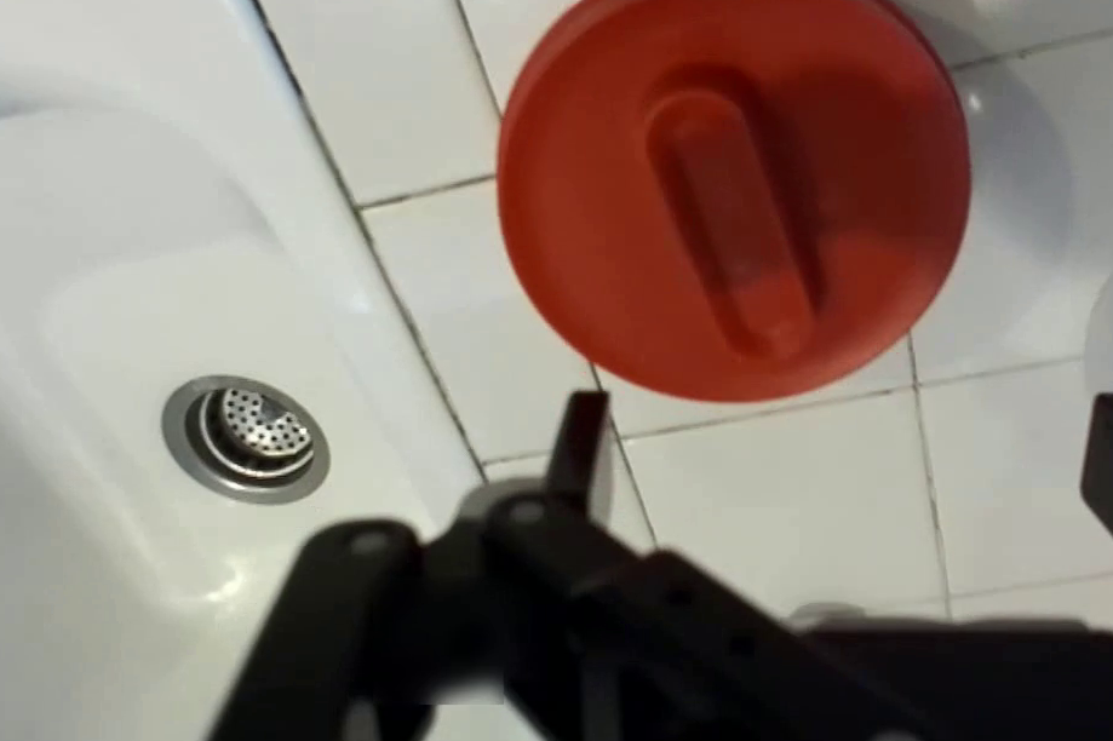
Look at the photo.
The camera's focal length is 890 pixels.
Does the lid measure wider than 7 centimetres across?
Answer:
Yes.
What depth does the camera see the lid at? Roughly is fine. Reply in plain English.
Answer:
The depth is 20 centimetres.
